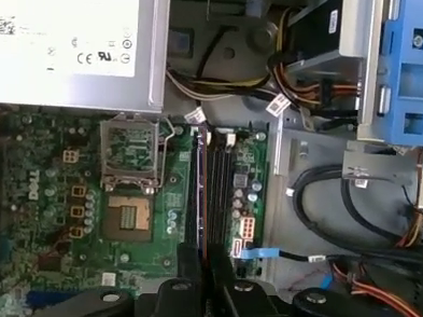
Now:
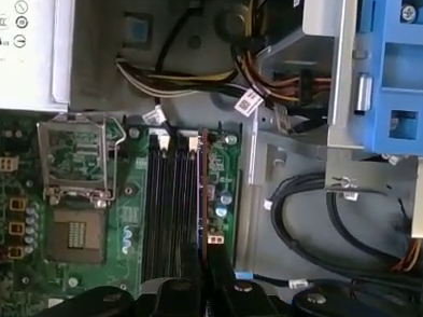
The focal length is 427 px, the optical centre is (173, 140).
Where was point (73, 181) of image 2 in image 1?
[127, 171]
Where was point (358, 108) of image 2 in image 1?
[380, 111]
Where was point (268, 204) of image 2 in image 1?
[290, 191]
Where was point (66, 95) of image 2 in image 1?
[160, 100]
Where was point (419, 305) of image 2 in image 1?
[417, 275]
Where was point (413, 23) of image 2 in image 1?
[421, 48]
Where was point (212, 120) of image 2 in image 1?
[244, 119]
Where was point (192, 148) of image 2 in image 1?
[229, 143]
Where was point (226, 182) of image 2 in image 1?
[256, 172]
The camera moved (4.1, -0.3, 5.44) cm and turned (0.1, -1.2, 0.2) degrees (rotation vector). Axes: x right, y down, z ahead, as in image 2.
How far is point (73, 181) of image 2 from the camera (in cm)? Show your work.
Same point in image 1: (127, 171)
Lens distortion: small
With the camera's turn undone = (127, 171) rotated by (-0.1, 1.2, -0.2) degrees = (136, 172)
Disparity in x = 136 − 73 = 63 px
Pixels from centre = 136 − 173 = -37 px
Depth = (focal length × move right − pixels from centre × move ahead) ÷ disparity = (427 × 4.1 − (-37) × 5.44) ÷ 63 = (1750.7 − (-201.28)) ÷ 63 = 1951.98 ÷ 63 = 31.0 cm
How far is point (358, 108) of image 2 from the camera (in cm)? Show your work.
Same point in image 1: (380, 111)
Lens distortion: small
With the camera's turn undone = (380, 111) rotated by (-0.1, 1.2, -0.2) degrees = (391, 111)
Disparity in x = 391 − 358 = 33 px
Pixels from centre = 391 − 173 = 218 px
Depth = (focal length × move right − pixels from centre × move ahead) ÷ disparity = (427 × 4.1 − 218 × 5.44) ÷ 33 = (1750.7 − 1185.92) ÷ 33 = 564.78 ÷ 33 = 17.1 cm
